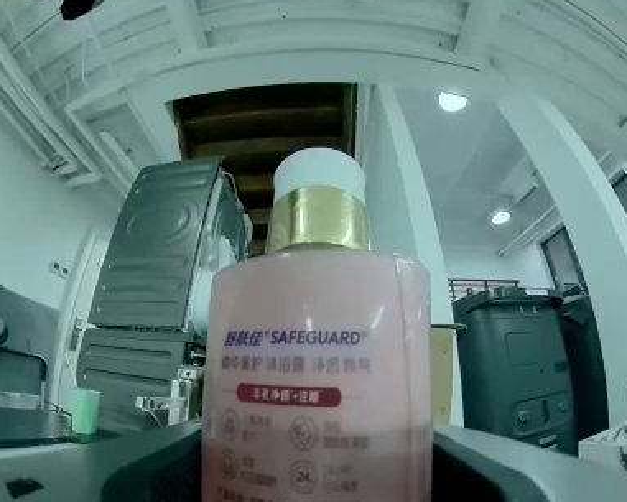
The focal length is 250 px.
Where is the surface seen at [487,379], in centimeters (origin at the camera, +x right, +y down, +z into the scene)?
(63.1, 43.3, 69.7)

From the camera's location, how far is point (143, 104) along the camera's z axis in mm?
1503

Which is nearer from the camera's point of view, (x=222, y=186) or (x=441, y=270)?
(x=441, y=270)

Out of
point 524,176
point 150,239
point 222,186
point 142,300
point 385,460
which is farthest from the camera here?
point 524,176

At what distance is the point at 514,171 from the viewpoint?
132.70 inches

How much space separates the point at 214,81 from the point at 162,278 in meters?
1.333

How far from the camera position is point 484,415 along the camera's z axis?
0.646 meters

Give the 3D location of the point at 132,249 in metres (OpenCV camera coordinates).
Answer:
(-0.761, -0.034, 0.929)

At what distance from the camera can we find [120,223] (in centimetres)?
100.7

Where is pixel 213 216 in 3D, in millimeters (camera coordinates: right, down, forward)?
(-431, -158, 1050)

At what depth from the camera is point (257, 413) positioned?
0.062m

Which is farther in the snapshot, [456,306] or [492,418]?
[456,306]

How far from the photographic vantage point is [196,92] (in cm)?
150.2

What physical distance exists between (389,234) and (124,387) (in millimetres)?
1312

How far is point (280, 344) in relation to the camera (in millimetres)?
69

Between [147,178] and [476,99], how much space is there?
2039 mm

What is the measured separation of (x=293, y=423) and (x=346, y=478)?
0.023 m

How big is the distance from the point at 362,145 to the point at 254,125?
83.5 cm

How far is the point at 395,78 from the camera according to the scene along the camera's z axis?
141.4 cm

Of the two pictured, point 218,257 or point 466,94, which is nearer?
point 218,257

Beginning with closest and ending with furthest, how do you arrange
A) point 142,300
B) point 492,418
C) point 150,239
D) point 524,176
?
point 492,418
point 142,300
point 150,239
point 524,176

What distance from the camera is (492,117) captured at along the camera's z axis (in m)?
2.627

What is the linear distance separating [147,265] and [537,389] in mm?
1586
